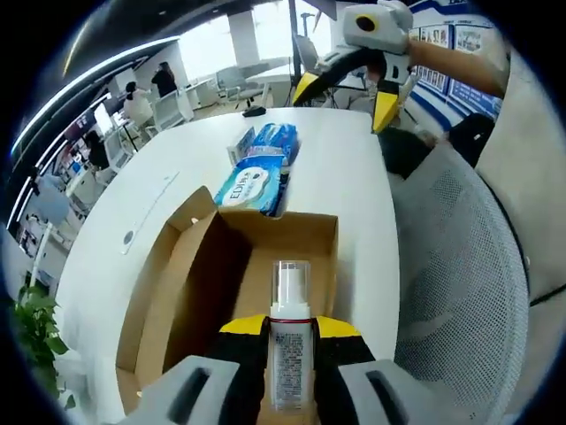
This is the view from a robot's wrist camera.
Question: Where along the depth axis is point column 246, row 201, counting from the camera? Answer in millimetres. Just the number.
Answer: 297

Question: Is the open cardboard box at column 239, row 292 in excess of 110 millimeters from the lens?
Answer: yes

Question: From the camera's point of view, how much farther is the white table at column 349, row 177 than the small white spray bottle at column 290, row 341? Answer in millimetres. Just the number.
Answer: 267

Question: Which is the closer of the two, point column 269, row 210 or point column 235, row 169?
Answer: point column 269, row 210

Question: does point column 273, row 84 sit closer to the lens than point column 156, row 231 does
Answer: no

Question: quick q: point column 217, row 201 under 400 millimeters from the cam?
Answer: yes

